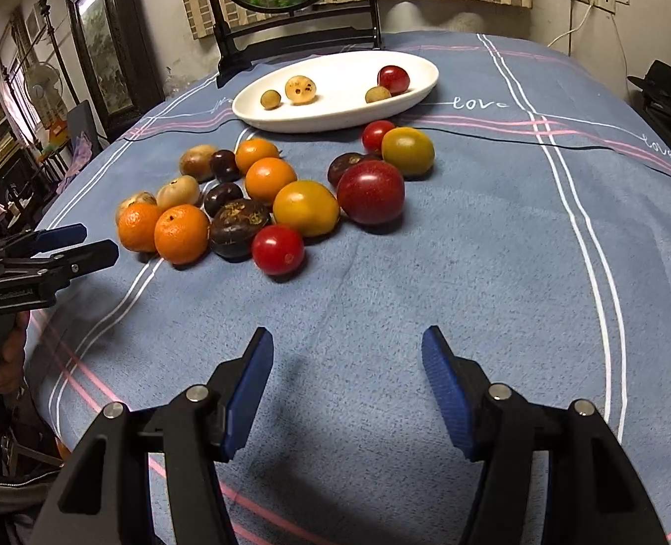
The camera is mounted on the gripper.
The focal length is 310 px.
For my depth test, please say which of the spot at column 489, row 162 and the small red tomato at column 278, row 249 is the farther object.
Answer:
the spot at column 489, row 162
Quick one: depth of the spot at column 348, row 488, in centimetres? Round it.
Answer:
10 cm
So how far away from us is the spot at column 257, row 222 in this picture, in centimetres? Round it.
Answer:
19 cm
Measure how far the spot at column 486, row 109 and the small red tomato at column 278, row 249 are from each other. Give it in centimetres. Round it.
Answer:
27 cm
